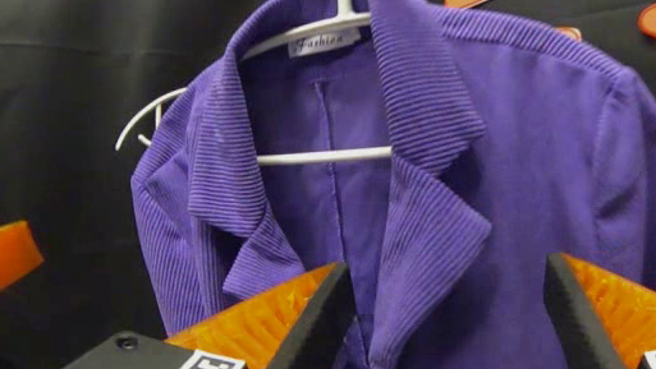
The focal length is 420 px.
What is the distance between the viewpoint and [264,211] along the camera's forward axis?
0.900ft

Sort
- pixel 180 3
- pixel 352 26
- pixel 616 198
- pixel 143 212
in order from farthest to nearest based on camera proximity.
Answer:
pixel 180 3 → pixel 143 212 → pixel 352 26 → pixel 616 198

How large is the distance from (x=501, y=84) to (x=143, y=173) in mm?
285

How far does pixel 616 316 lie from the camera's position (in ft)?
0.30

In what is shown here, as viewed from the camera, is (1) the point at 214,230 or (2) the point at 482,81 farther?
(1) the point at 214,230

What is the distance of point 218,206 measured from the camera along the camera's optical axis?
26.7 cm

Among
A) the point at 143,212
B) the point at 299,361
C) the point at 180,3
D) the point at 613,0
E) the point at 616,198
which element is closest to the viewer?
the point at 299,361

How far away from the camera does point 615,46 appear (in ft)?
1.90

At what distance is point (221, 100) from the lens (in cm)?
26.6

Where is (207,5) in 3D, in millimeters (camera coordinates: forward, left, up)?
(965, 346, 501)

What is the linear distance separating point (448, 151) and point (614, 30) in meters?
0.65

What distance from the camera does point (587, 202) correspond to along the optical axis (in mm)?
197

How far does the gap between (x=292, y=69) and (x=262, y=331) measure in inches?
9.29

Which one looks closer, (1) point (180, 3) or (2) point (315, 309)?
(2) point (315, 309)

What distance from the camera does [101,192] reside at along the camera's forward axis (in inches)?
37.50

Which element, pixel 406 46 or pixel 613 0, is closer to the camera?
pixel 406 46

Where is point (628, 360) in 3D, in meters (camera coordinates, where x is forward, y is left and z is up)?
(0.072, -0.064, -0.055)

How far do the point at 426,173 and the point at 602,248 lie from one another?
0.11 m

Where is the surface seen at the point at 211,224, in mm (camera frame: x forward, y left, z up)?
(268, 78, -33)

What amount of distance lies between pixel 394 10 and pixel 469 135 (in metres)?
0.10

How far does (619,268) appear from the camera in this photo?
0.19m

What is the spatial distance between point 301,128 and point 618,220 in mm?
224

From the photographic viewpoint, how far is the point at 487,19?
0.22 metres
